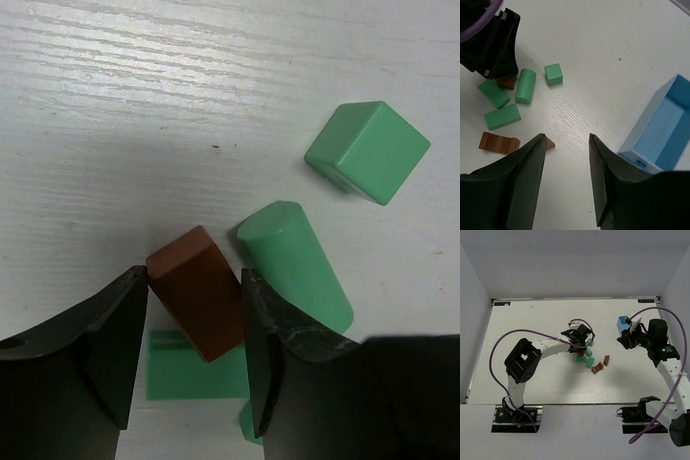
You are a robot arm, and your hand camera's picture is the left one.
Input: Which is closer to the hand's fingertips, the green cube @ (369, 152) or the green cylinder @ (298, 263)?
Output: The green cylinder
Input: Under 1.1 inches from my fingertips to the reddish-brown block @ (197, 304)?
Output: Yes
